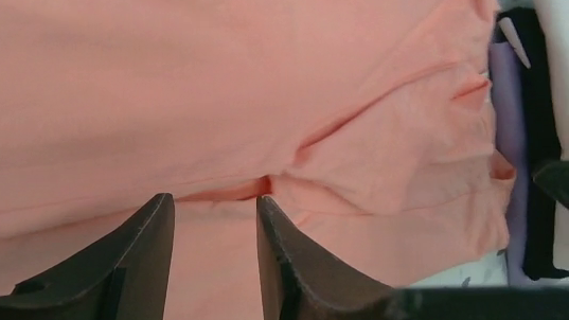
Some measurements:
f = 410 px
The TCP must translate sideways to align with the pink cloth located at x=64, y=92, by 0.07 m to the left.
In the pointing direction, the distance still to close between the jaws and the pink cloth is 0.06 m.
